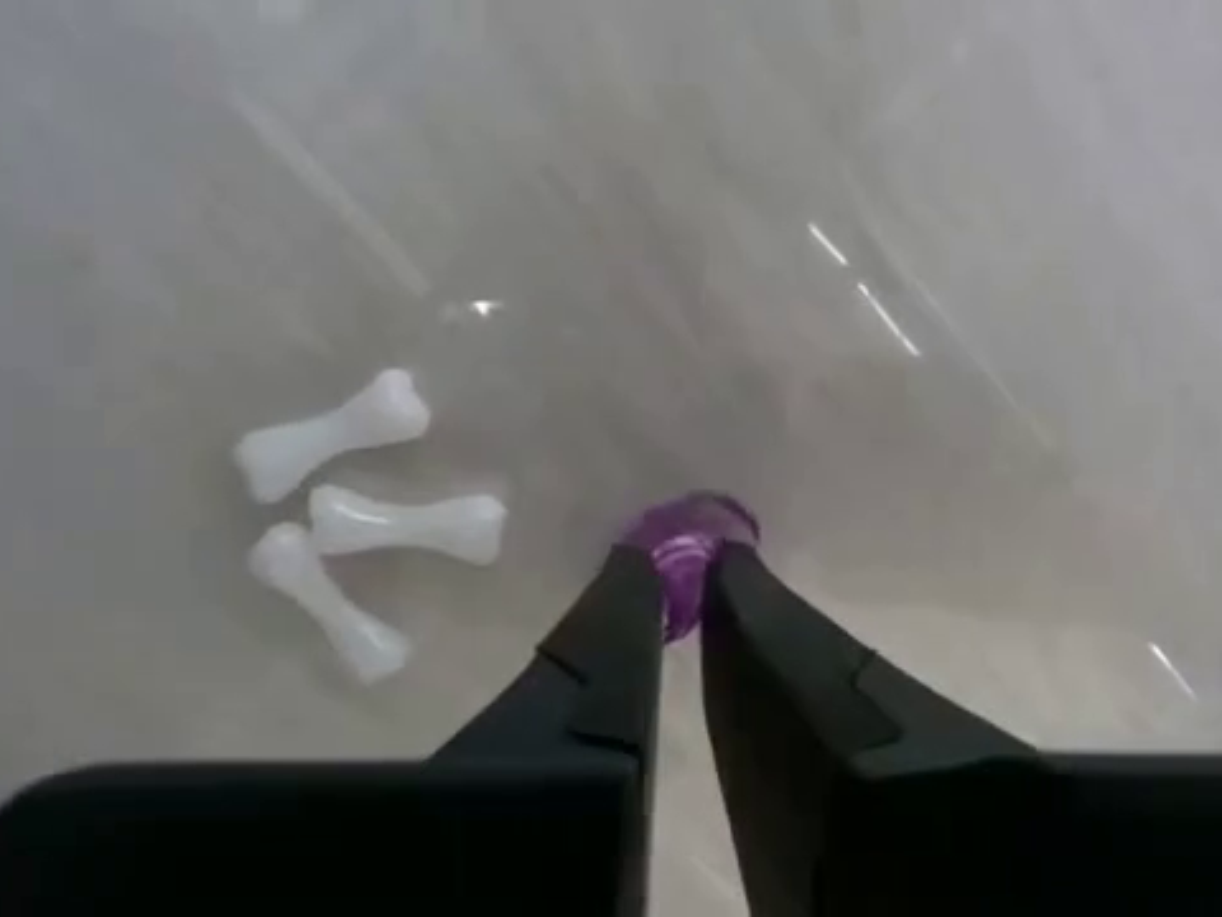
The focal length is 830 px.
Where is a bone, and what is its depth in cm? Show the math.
Position in the image: (383, 419)
Endpoints: (245, 475), (419, 396)
Size in the image = √((419 − 245)² + (475 − 396)²) = 191 px
Physical size ≈ 2.6 cm
Depth = focal length × physical size ÷ size in the image = 830 × 2.6 ÷ 191 = 11.3 cm
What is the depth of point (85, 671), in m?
0.116
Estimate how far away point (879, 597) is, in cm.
12.0
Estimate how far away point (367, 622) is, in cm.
11.6
